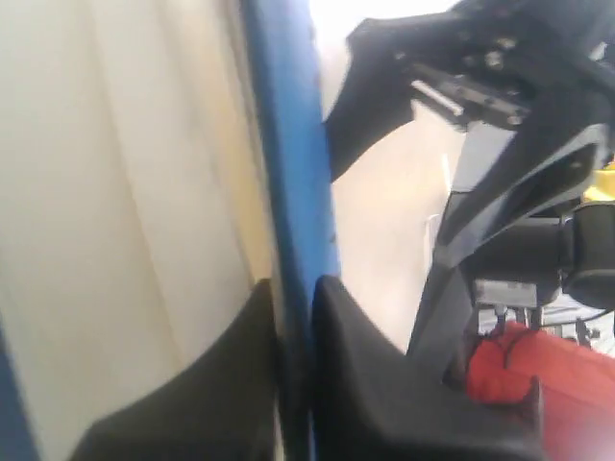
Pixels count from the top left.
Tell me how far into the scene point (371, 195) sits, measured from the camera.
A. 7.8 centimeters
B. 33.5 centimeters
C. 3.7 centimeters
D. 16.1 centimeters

B

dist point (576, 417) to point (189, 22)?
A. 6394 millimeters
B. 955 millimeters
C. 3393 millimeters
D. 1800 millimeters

D

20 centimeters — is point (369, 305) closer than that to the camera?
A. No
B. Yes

A

